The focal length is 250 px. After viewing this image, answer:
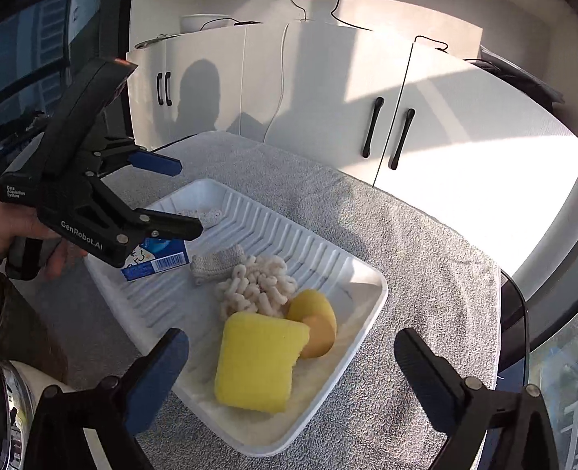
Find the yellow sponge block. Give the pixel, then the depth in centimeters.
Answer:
(257, 367), 14.5 centimeters

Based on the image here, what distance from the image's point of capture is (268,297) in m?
0.192

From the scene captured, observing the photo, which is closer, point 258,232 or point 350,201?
point 258,232

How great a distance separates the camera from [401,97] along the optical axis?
0.375m

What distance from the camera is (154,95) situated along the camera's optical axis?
2.515 feet

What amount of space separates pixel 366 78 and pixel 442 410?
0.500 m

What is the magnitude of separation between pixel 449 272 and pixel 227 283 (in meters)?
0.276

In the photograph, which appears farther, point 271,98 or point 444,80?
point 271,98

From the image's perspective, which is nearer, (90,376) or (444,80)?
(90,376)

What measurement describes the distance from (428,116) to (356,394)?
44.4 centimetres

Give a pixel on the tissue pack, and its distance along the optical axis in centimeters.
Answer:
[155,257], 22.1 centimeters

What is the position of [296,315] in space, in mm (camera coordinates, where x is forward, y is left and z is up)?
(185, -6, -62)

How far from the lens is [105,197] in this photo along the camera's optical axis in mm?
127

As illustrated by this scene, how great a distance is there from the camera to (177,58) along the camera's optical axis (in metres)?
0.607

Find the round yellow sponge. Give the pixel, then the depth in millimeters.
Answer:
(314, 318), 177 millimeters

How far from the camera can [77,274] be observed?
0.218m

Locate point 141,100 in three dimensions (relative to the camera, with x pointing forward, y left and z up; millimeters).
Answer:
(829, 631, 599)

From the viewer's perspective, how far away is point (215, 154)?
0.461 meters

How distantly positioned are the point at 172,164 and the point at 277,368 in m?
0.217

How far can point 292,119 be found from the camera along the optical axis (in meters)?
0.534
